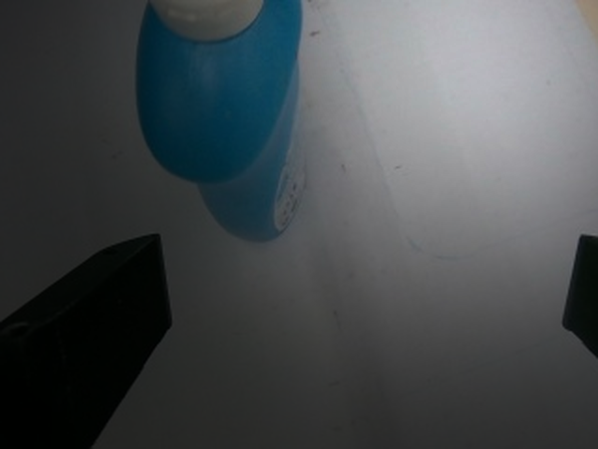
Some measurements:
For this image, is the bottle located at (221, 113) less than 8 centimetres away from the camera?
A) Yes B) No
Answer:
B)
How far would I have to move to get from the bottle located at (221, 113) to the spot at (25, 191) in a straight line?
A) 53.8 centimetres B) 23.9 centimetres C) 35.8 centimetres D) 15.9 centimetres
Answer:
B)
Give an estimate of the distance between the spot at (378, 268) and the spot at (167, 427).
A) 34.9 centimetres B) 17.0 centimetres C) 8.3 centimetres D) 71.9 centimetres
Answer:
B)
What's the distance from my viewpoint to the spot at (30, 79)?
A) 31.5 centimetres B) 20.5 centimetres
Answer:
A)
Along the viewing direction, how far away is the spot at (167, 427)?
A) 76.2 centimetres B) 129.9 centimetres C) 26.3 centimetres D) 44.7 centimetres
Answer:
C)
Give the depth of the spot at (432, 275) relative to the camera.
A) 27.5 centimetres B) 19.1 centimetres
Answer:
A)
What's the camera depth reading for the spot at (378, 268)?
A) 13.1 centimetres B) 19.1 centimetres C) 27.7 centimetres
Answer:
C)
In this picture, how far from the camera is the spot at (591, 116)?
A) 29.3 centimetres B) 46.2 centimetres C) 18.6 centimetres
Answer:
A)
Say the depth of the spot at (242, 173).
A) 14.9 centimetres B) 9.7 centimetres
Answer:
A)
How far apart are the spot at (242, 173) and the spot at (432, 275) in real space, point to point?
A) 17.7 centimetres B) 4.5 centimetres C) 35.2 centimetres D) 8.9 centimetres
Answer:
A)
